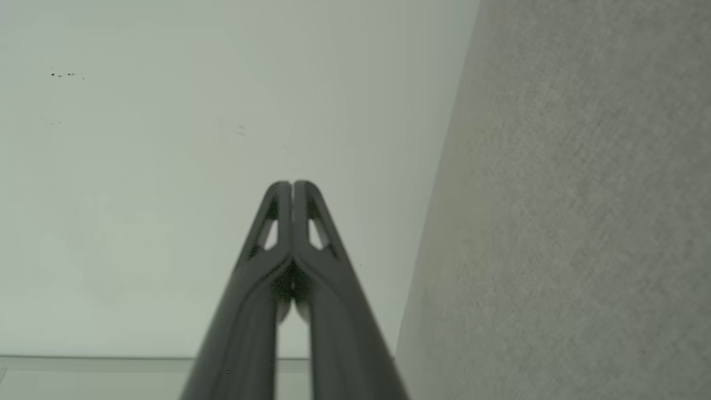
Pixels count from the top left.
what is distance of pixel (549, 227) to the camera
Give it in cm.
Looks like 24.2 cm.
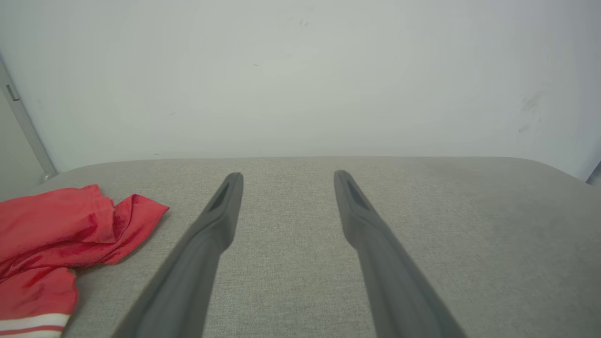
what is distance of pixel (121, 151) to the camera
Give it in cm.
Looks like 58.8 cm.
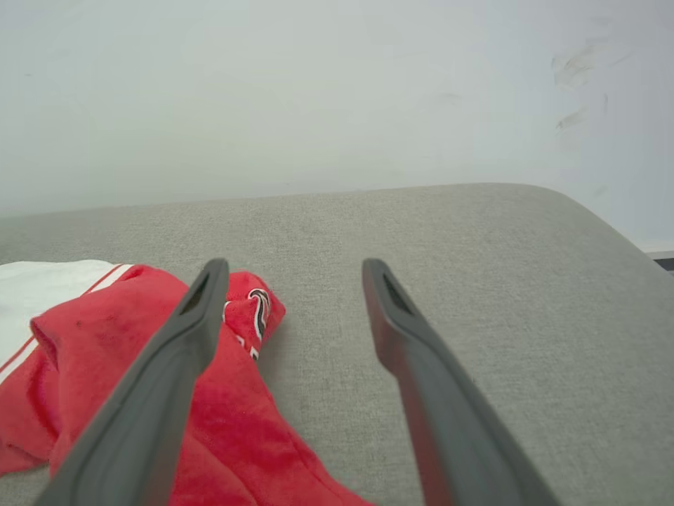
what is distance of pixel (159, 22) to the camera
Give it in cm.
Looks like 43.3 cm.
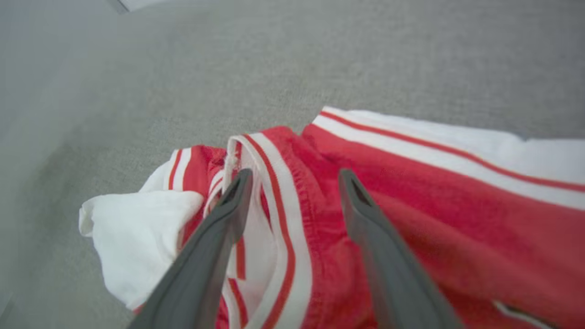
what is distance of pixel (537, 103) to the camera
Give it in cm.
Looks like 12.4 cm.
